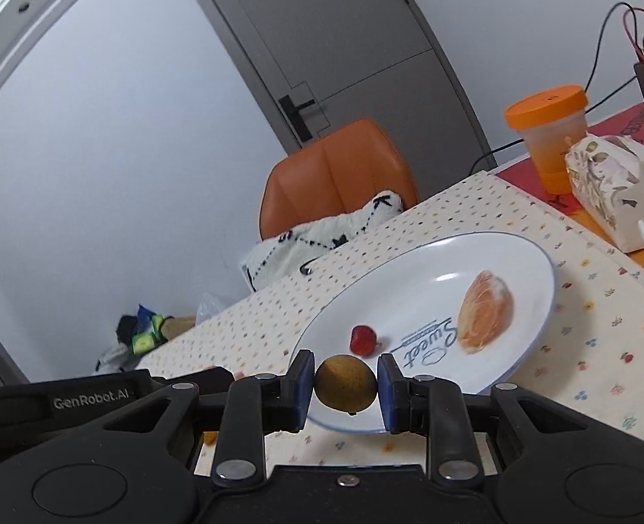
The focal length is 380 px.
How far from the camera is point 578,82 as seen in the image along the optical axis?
2.491 ft

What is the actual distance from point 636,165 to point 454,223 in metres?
0.254

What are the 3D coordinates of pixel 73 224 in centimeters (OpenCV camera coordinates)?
(-143.2, -21.9, 184.0)

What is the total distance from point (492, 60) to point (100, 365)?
7.934 feet

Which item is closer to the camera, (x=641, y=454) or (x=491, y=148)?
(x=641, y=454)

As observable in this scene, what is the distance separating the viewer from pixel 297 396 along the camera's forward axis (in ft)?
0.331

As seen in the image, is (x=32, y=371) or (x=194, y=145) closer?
(x=194, y=145)

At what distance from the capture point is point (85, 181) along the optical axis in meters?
1.760

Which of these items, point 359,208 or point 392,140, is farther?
point 392,140

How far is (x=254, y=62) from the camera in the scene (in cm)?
155.5

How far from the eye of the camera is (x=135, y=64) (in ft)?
5.115

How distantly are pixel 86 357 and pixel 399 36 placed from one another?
2618 millimetres

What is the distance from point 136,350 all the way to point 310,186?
1379mm

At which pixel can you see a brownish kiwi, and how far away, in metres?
(345, 382), 0.120 metres

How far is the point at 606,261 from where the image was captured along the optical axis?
0.220m

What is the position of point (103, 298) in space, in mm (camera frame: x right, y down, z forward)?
(-1295, 209, 1980)

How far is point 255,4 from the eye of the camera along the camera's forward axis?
4.772ft

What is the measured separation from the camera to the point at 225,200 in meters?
1.790
